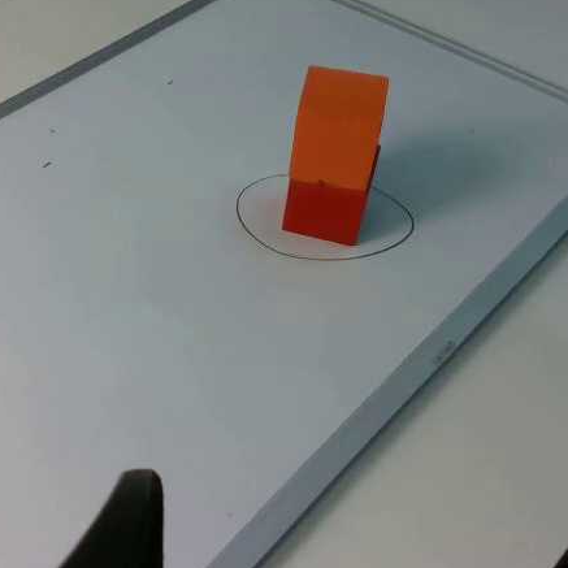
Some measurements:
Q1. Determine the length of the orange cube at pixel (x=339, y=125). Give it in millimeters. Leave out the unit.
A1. 111

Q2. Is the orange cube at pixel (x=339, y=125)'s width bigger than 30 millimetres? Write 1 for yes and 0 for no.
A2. 1

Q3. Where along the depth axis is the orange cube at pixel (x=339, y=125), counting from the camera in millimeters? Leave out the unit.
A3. 469

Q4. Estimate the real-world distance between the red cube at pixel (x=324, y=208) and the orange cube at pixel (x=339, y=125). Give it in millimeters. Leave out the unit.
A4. 64

